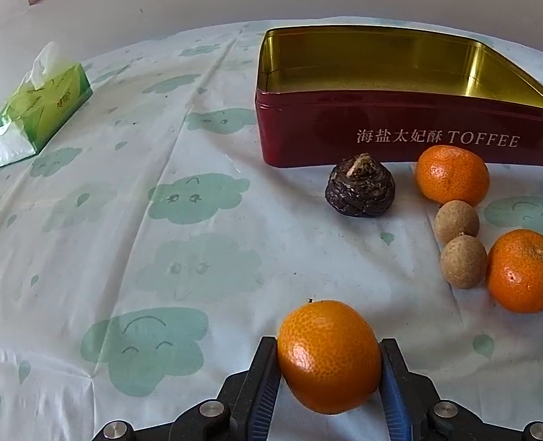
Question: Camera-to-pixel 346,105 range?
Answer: 6.9in

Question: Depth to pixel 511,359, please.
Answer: 4.1in

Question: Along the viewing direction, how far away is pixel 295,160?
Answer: 8.0in

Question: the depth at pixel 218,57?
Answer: 15.4in

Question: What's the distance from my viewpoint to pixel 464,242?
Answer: 5.0in

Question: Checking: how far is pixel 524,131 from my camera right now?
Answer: 6.9in

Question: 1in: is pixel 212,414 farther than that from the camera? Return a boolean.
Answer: true

